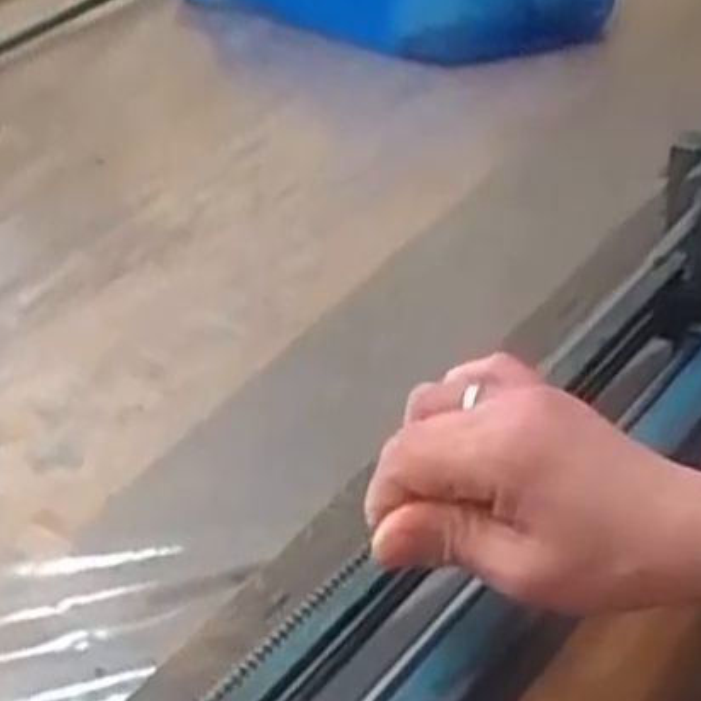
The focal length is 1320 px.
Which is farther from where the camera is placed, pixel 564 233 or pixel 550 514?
pixel 564 233

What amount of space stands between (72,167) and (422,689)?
27.47 inches

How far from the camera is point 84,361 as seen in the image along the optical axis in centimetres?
78.2

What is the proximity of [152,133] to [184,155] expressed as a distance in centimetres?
5.1

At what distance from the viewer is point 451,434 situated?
17.77 inches

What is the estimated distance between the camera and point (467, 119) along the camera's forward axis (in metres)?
0.997

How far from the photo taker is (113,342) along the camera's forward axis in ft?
2.633

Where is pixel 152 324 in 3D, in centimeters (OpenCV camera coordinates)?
(-12.3, -1.6, 81.7)

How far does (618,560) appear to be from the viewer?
42.3 cm

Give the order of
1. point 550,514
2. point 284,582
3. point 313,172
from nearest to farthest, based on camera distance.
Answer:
point 550,514, point 284,582, point 313,172

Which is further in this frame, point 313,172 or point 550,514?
point 313,172

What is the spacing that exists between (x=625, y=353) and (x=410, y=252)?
0.765 feet

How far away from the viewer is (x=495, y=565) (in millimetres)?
443

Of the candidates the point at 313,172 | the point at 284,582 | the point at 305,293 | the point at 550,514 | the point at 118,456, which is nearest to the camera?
the point at 550,514

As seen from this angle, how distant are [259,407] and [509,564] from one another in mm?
235

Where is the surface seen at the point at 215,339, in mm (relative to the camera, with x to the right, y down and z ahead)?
(-84, -7, 815)

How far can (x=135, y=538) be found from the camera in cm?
66.8

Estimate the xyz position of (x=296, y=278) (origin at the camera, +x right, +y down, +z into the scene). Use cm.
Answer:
(-3.5, -4.6, 85.3)

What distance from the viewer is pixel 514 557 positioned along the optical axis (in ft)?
1.432

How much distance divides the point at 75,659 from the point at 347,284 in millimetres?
346

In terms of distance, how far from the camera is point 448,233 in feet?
3.125

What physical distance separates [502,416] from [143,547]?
275 mm
